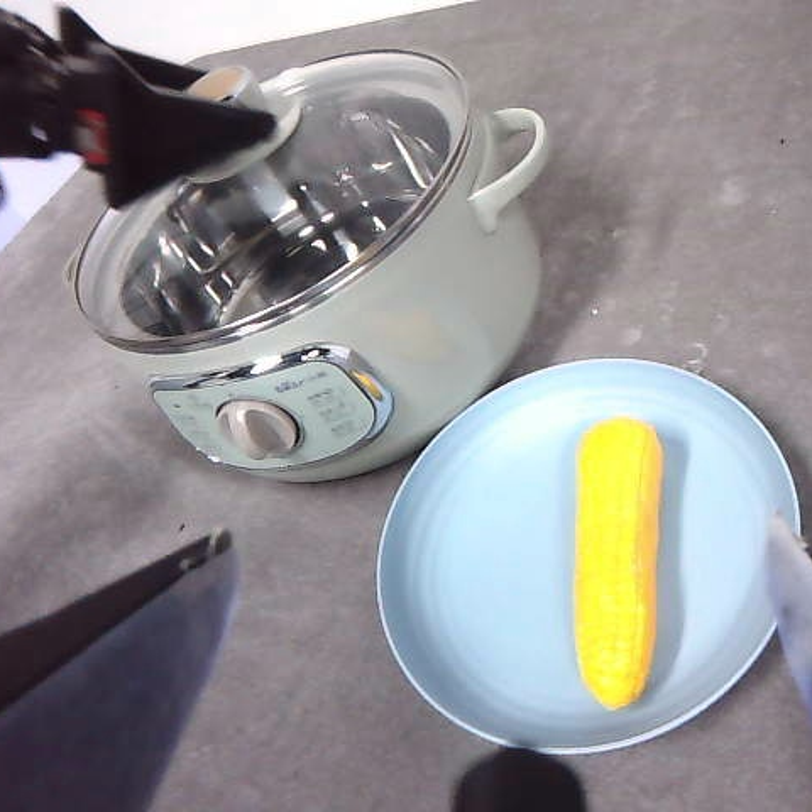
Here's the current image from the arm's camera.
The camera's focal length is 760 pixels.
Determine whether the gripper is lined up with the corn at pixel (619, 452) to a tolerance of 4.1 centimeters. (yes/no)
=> No
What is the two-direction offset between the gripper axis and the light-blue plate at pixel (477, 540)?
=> Left 1.5 centimeters and down 13.6 centimeters
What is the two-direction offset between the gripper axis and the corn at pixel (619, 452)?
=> Right 5.3 centimeters and down 7.7 centimeters
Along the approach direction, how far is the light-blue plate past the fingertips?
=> Approximately 22.6 centimeters
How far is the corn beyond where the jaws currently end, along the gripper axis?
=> Approximately 20.6 centimeters
